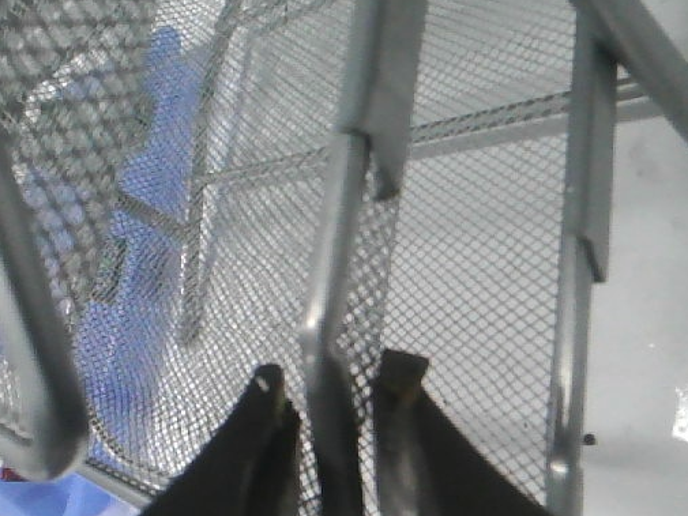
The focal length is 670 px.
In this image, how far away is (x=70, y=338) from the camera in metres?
0.078

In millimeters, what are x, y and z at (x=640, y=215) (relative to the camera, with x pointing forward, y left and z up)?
(206, -89, 13)

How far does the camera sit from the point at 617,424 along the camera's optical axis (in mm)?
197

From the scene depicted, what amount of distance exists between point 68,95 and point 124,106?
0.052 feet

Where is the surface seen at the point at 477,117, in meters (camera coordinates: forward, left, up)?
(0.246, -0.049, 0.051)

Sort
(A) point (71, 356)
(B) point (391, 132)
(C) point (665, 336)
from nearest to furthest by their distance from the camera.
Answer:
(A) point (71, 356) → (B) point (391, 132) → (C) point (665, 336)

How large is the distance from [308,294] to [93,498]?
0.338m

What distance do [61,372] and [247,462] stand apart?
2.4cm

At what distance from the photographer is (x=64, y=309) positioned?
0.321 ft

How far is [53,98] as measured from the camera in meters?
0.088

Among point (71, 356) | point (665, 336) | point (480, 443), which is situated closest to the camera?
point (71, 356)

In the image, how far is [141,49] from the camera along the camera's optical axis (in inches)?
4.34

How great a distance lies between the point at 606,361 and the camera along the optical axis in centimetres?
20.3

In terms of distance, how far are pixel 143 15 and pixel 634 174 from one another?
6.26 inches

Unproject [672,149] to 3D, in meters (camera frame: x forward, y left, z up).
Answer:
(0.204, -0.098, 0.033)

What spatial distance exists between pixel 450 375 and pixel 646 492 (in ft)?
0.223

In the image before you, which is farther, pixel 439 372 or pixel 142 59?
pixel 439 372

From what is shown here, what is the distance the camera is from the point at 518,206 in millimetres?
225

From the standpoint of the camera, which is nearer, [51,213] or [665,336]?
[51,213]

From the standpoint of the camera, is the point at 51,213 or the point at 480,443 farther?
the point at 480,443

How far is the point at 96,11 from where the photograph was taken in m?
0.096

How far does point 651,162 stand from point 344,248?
0.151m

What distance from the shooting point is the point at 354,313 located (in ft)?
0.318
